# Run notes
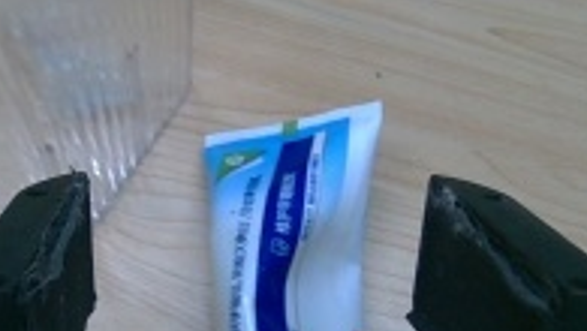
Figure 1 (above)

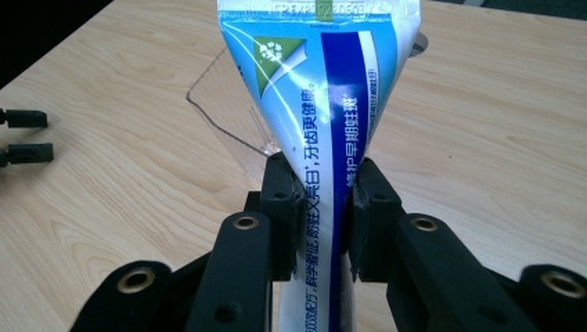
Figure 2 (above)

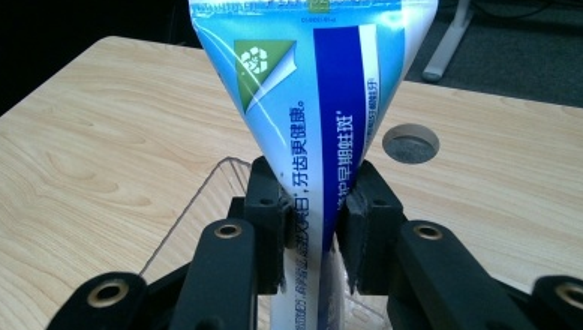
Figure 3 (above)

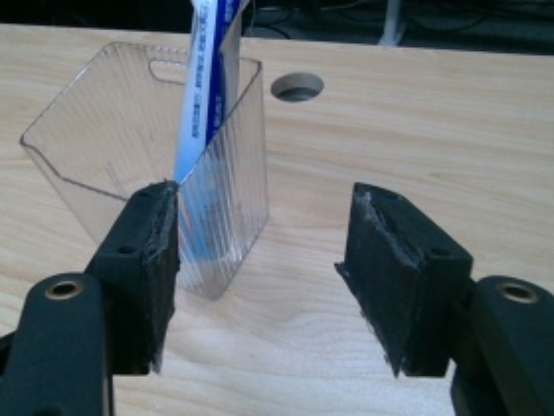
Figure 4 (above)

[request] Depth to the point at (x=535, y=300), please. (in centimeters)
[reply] 7.0 cm
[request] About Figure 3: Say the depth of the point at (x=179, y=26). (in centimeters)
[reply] 136.8 cm
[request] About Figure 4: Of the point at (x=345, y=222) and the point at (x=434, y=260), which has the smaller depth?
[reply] the point at (x=434, y=260)
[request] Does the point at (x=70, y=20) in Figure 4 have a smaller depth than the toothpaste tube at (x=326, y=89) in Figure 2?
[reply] no
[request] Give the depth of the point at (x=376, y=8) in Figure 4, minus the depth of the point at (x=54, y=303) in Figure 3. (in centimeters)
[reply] 146.6 cm
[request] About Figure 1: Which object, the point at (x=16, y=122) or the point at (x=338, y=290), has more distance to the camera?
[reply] the point at (x=338, y=290)
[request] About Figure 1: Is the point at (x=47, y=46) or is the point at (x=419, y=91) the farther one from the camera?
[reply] the point at (x=419, y=91)
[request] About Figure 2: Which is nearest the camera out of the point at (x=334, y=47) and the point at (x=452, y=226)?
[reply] the point at (x=334, y=47)
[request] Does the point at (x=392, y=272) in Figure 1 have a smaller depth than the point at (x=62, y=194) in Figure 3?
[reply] yes
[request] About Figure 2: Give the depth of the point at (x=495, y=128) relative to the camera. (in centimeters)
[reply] 26.5 cm
